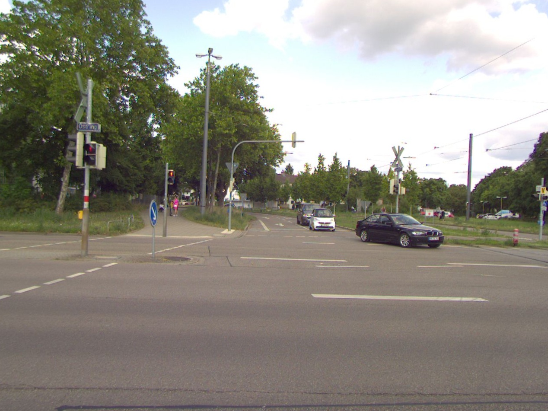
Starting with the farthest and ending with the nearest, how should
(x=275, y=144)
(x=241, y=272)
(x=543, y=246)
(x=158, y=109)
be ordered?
(x=275, y=144)
(x=158, y=109)
(x=543, y=246)
(x=241, y=272)

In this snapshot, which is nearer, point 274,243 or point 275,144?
point 274,243

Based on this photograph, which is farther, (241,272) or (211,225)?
(211,225)

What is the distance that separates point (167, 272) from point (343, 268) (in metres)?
4.12

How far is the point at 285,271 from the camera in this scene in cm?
915

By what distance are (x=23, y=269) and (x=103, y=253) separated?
2.69 m

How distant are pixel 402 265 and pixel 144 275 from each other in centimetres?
647

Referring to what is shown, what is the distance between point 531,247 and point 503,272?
34.1ft

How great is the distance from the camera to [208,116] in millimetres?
34051

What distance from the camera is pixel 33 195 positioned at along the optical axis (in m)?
28.1

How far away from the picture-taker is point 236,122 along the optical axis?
36.6 m

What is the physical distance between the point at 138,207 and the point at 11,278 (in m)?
31.6

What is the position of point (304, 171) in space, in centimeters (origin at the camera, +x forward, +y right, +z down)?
(5777, 402, -439)

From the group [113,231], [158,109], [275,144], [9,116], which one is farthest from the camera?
[275,144]

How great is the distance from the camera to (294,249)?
1387 centimetres

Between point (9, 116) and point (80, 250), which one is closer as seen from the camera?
point (80, 250)

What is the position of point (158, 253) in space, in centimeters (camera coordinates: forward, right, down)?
(1106, -307, 121)

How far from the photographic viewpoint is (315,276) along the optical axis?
8.73 meters

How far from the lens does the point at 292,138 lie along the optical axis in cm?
2570

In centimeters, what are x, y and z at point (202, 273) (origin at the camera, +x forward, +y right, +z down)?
(844, -145, 131)

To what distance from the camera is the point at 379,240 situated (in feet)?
65.9

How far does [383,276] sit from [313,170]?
141ft

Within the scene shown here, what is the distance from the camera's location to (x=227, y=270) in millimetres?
8921
